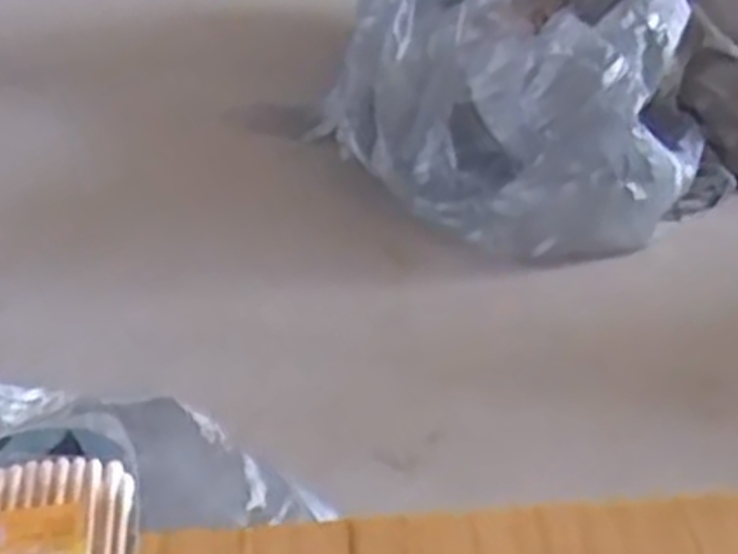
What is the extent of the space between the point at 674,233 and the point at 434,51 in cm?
36.7

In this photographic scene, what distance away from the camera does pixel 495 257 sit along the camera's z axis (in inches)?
51.06

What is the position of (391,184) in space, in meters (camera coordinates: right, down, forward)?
(0.027, -0.106, 1.346)

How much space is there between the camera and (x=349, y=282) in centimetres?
131.8

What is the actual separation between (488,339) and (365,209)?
27.1 centimetres

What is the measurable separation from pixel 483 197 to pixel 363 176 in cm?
20.1

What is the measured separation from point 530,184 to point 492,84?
0.465 ft

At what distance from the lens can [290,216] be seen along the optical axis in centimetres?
142.8

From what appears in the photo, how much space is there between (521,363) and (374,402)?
0.175 meters

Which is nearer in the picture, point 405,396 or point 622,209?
point 405,396

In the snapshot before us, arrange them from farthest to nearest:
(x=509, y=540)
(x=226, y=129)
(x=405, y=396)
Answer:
(x=226, y=129) > (x=405, y=396) > (x=509, y=540)

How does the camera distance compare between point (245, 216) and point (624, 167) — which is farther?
point (245, 216)

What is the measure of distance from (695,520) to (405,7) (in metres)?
1.184

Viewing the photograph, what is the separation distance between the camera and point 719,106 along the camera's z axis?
1416 mm

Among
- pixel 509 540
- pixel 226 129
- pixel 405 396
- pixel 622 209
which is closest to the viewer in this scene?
pixel 509 540

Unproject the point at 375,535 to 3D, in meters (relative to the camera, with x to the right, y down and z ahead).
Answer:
(0.002, 0.074, 0.325)

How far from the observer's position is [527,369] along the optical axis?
120.2 cm

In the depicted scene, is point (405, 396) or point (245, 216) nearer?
point (405, 396)

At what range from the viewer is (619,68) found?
3.980 feet

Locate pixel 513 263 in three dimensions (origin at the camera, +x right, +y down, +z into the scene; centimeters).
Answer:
(16.2, -1.5, 128.9)

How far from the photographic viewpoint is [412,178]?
4.397ft

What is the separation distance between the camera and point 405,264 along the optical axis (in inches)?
52.48

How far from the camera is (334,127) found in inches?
57.03
